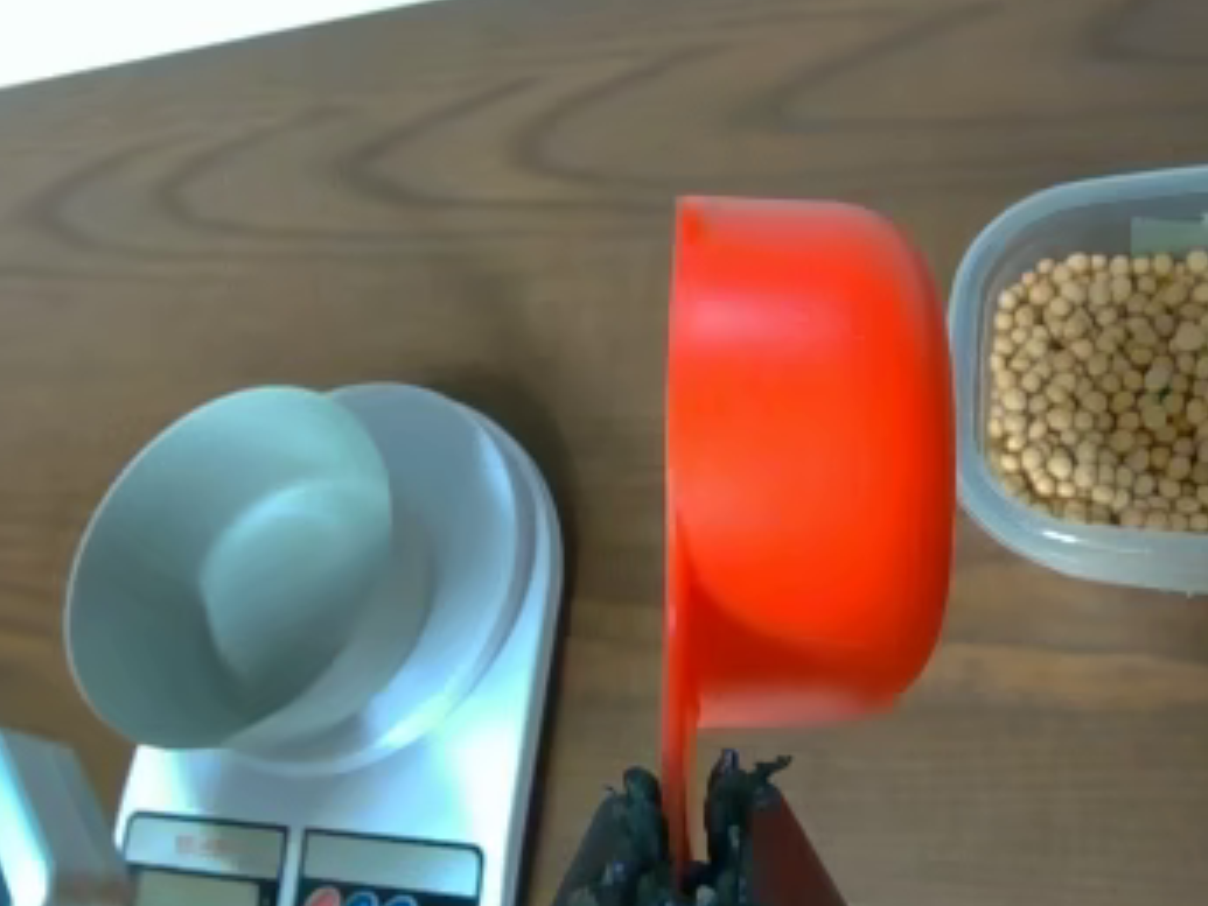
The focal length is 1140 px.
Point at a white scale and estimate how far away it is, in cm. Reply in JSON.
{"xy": [323, 855], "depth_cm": 36.7}
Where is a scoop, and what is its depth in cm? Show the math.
Pixel: (814, 407)
Edge pixels: (668, 527), (952, 531)
Apparent span = √((952 - 668)² + (531 - 527)²) = 284 px
Real span ≈ 2.5 cm
Depth = focal length × real span / apparent span = 1140 × 2.5 / 284 = 10.0 cm
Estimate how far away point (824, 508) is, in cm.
9.5
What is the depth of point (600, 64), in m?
0.508
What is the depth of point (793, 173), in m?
0.448
